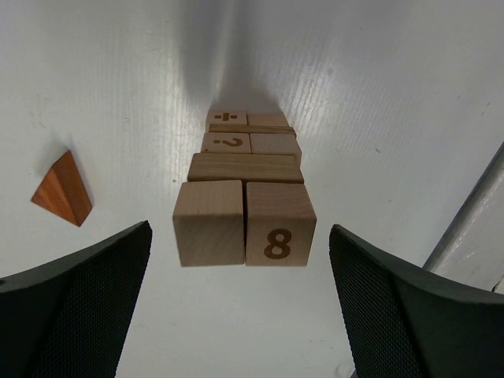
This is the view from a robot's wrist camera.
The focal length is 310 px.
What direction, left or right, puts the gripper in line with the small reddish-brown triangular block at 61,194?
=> Left, I think.
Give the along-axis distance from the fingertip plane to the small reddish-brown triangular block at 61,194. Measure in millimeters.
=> Roughly 67 millimeters ahead of the tips.
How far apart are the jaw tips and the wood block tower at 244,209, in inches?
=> Distance is 0.4 inches.
